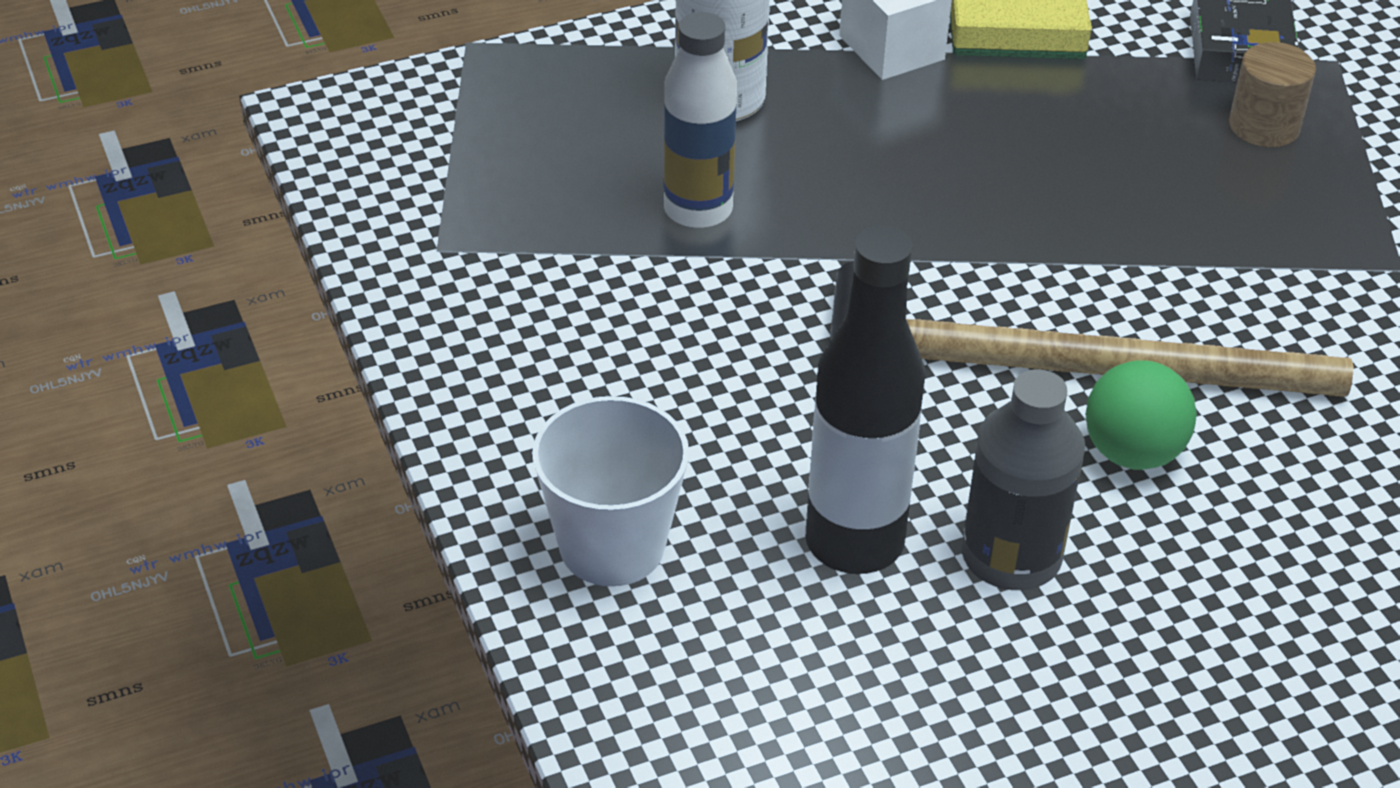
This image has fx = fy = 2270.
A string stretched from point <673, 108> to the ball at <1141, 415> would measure 0.4 metres.
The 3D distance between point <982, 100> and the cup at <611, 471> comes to 0.5 metres.
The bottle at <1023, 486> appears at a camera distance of 1.3 metres.
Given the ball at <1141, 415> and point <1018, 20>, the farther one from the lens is point <1018, 20>.
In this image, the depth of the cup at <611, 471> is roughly 1.3 metres.
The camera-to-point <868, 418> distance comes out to 1.2 metres.
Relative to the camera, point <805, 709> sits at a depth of 1.3 metres.
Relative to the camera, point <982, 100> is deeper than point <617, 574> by 0.3 metres.
